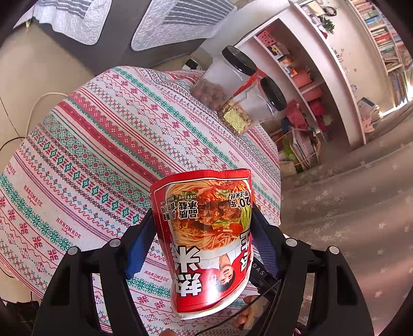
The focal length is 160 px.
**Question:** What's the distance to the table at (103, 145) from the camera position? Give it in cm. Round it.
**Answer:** around 21 cm

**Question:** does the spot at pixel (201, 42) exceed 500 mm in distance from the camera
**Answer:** yes

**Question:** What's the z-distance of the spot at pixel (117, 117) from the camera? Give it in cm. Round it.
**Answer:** around 23 cm

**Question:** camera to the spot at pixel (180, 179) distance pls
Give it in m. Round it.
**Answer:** around 0.10 m

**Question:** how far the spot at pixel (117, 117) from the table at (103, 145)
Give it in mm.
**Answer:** around 60 mm

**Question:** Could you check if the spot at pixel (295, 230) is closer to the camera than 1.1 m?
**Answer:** yes

